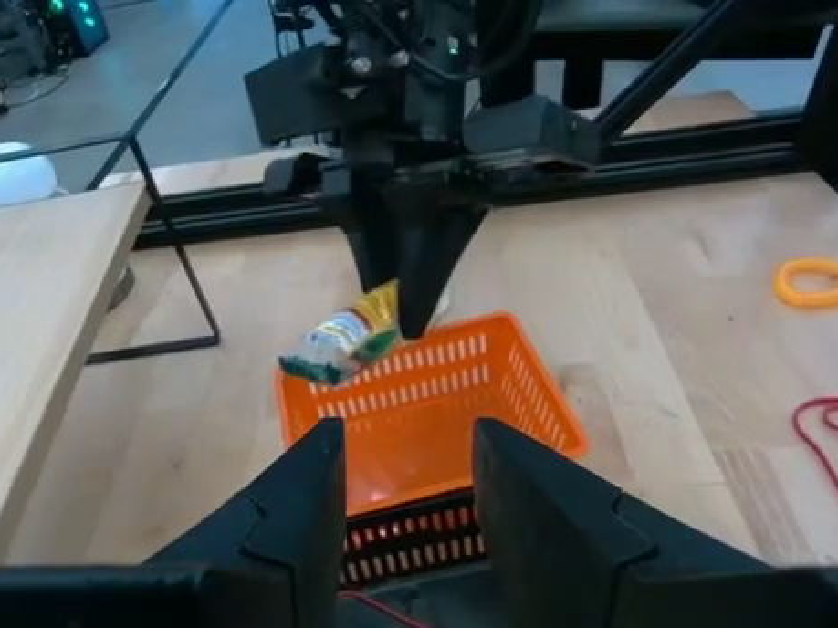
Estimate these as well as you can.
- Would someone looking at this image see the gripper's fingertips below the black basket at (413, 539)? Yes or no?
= No
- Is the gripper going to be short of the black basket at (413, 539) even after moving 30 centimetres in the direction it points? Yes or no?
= No
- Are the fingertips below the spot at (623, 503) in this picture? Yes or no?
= No
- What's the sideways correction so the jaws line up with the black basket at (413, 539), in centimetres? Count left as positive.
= -2.1
